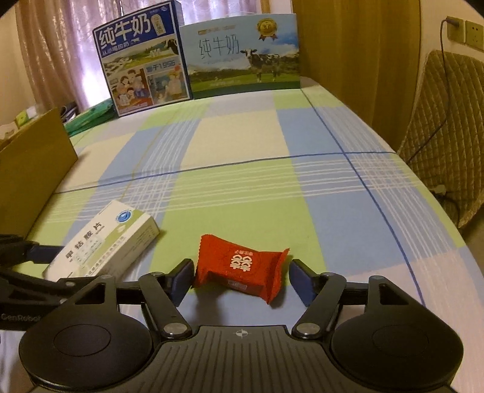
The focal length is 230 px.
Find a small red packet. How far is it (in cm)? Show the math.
Pixel: (247, 271)
Edges: (198, 261), (281, 276)
Size in the image = sqrt((281 - 198)**2 + (276 - 261)**2) = 84 px
Physical size ~ 5.3 cm
Distance from the camera = focal length * physical size / size in the image = 230 * 5.3 / 84 = 14.5 cm
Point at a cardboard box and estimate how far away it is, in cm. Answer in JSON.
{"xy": [118, 234], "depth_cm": 18.6}
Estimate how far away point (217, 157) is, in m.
0.30
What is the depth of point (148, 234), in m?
0.20
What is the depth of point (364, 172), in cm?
24.8
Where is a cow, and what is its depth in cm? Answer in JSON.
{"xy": [259, 63], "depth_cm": 45.9}
